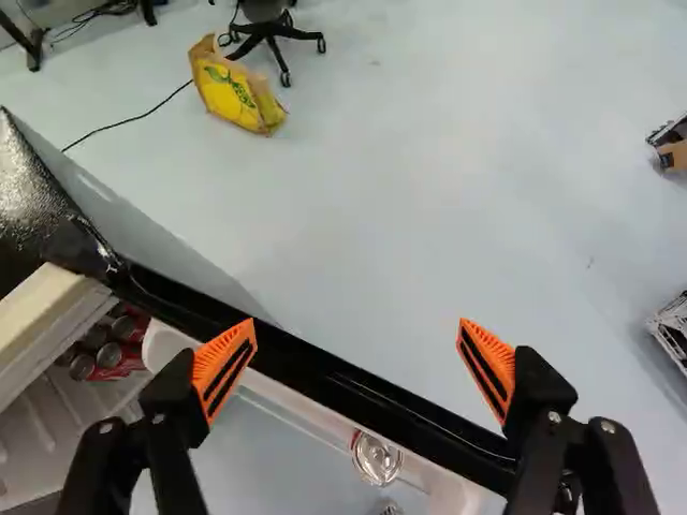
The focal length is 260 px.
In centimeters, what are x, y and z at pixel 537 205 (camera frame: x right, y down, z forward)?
(87.4, -30.8, 122.5)

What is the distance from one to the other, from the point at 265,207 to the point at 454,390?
3.671ft

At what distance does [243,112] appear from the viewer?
1326 mm

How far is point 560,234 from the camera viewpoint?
3.830 feet

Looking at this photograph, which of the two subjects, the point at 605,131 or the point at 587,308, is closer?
the point at 587,308

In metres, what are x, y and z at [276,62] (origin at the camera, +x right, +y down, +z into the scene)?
(-0.497, -1.317, 1.612)

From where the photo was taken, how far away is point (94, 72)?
1642mm

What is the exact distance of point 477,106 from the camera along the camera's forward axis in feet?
4.792

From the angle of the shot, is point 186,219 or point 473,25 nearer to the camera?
point 186,219

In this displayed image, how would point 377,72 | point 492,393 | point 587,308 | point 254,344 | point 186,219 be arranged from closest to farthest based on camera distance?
point 492,393, point 254,344, point 587,308, point 186,219, point 377,72

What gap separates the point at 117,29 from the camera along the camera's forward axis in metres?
1.824

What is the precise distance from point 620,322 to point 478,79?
58.93 inches

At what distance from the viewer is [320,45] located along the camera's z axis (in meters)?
1.625

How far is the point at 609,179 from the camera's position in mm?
1277

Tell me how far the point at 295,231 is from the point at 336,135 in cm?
61.3

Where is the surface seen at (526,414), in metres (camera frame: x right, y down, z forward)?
(0.075, 0.064, 0.112)

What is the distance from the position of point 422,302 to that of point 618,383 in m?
0.778

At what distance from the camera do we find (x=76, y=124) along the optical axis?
1464mm

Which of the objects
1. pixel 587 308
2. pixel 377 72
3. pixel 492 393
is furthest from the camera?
pixel 377 72

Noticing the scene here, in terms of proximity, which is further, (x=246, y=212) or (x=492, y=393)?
(x=246, y=212)

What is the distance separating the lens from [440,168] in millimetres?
1305

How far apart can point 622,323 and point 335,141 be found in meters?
1.535

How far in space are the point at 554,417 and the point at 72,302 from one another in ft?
1.347
